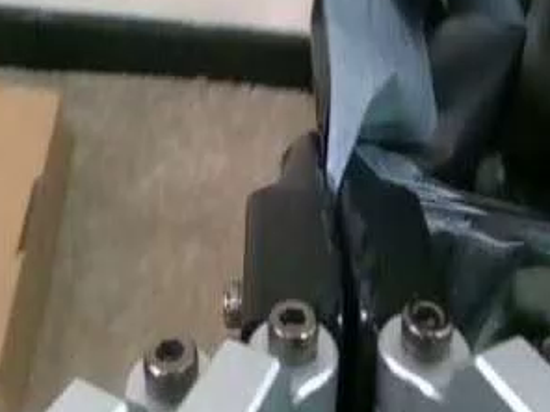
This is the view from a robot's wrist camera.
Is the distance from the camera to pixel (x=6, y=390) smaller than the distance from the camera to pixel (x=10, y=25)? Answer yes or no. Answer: Yes.
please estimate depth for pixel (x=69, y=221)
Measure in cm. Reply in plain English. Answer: The distance from the camera to pixel (x=69, y=221) comes out to 48.3 cm.
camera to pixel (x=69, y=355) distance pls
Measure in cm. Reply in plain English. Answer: As far as I can tell, pixel (x=69, y=355) is 43.3 cm from the camera.
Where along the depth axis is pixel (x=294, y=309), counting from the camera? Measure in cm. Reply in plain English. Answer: The camera is separated from pixel (x=294, y=309) by 9.3 cm.
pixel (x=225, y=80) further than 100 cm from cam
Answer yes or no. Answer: No.
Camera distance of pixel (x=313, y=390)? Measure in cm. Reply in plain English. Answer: From the viewpoint of this photo, pixel (x=313, y=390) is 8.7 cm away.
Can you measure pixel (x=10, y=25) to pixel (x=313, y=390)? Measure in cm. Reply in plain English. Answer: Pixel (x=10, y=25) and pixel (x=313, y=390) sit about 51.5 cm from each other.
